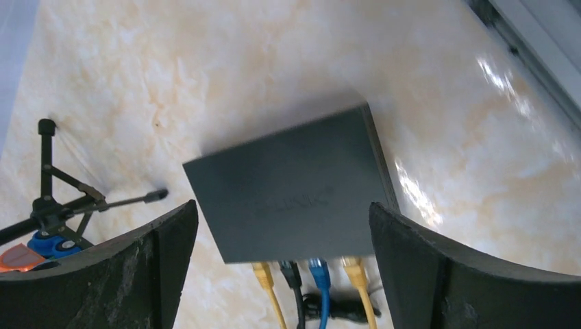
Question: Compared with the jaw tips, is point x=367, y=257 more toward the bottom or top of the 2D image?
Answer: Bottom.

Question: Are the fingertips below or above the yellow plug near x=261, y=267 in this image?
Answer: Above.

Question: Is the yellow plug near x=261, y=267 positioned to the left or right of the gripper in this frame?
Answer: Left.

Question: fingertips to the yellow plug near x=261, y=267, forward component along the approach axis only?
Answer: ~0.020 metres.

